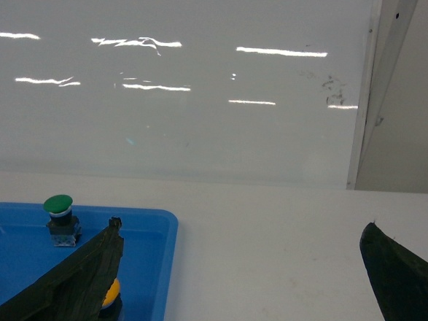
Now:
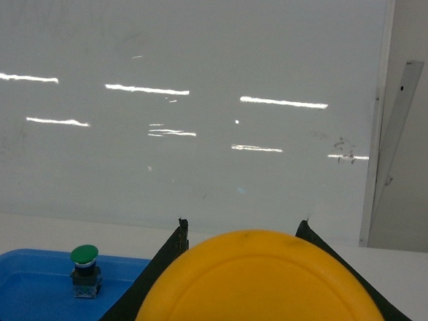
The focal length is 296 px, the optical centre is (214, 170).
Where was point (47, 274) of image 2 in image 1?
[27, 226]
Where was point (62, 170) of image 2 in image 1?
[37, 123]
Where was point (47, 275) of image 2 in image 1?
[27, 227]
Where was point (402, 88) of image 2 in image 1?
[397, 16]
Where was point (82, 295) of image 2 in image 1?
[62, 244]
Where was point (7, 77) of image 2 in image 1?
out of view
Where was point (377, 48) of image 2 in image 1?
out of view
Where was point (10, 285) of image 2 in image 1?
out of view
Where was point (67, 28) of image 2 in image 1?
out of view
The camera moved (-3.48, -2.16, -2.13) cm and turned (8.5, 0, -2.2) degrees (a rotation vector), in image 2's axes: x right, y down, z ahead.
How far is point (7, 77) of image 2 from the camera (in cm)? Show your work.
In image 1: out of view, so can't triangulate
Estimated depth ≈ 63.1 cm
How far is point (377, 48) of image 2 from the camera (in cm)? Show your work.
In image 1: out of view, so can't triangulate
Estimated depth ≈ 63.4 cm
